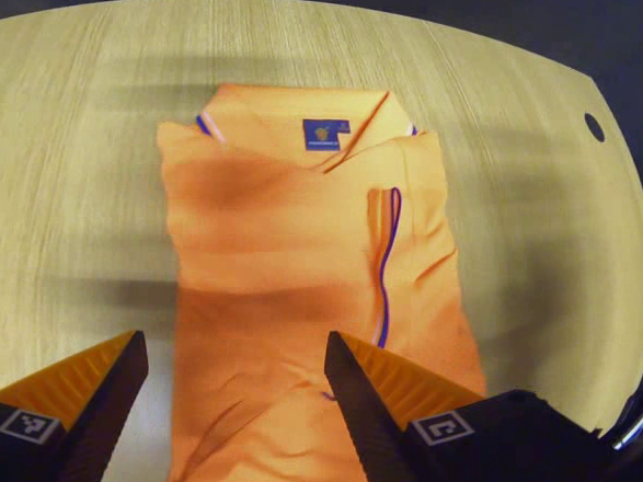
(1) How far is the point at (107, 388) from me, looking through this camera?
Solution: 3.7 in
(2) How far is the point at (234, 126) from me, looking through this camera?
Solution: 9.8 in
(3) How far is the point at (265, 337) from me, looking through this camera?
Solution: 8.7 in
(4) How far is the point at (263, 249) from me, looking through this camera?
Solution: 9.2 in
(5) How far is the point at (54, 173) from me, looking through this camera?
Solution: 8.3 in
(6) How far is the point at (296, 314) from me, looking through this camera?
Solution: 9.0 in
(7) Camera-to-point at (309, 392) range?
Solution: 8.5 in
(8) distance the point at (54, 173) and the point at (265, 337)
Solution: 8.5 in
